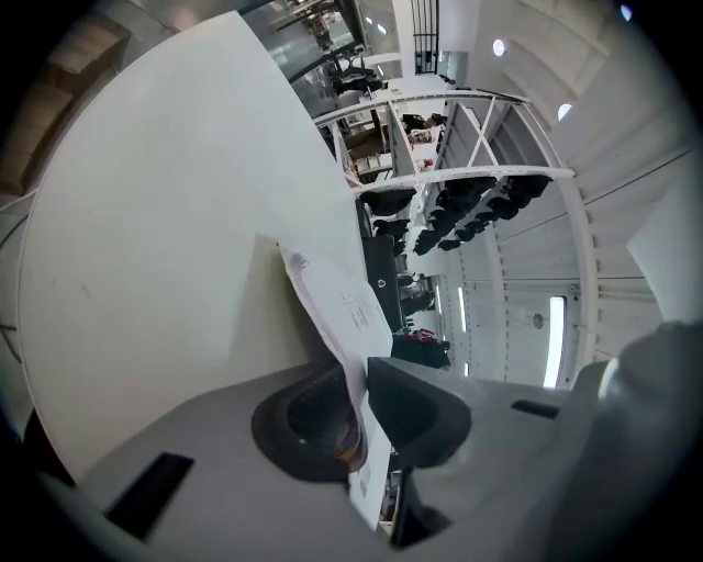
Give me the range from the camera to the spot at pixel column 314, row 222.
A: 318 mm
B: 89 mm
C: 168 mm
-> C
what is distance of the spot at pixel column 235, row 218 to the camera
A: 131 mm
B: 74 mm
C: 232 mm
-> B
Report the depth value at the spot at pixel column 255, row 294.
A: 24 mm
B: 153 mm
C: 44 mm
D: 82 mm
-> D
